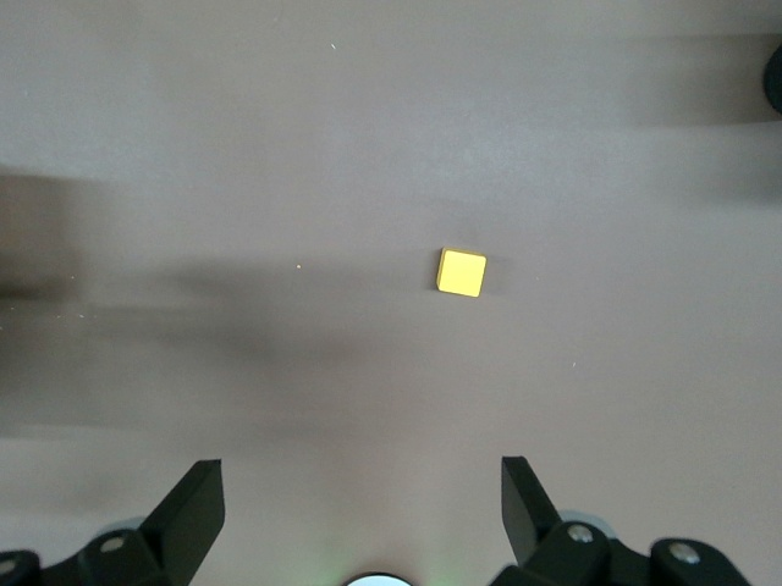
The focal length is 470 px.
### Tell me the sideways offset of the yellow block relative to the end effector. Round it. Write numbers in words.
right by four inches

### Please estimate how far the yellow block lies ahead of the gripper tips along its pointing axis. Round it. Write numbers in words.
sixteen inches

